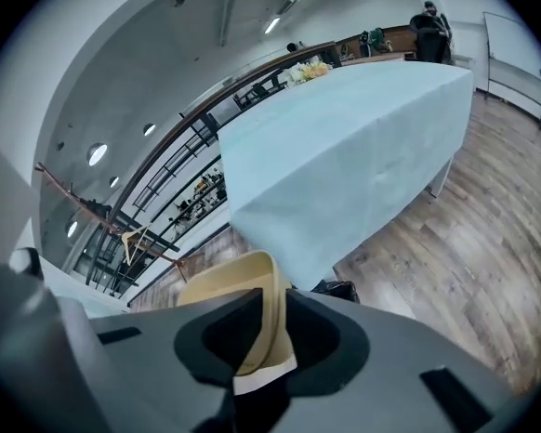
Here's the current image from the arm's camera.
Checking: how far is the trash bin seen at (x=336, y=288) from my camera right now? 18 inches
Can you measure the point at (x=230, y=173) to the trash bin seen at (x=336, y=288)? 20 inches
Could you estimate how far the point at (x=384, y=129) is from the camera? 5 inches
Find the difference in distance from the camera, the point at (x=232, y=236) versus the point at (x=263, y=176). 46 inches
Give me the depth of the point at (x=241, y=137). 14 inches
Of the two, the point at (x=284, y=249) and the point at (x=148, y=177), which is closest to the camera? The point at (x=284, y=249)
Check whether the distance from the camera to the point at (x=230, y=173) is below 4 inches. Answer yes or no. No
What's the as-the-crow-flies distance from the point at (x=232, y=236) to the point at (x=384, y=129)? 52 inches
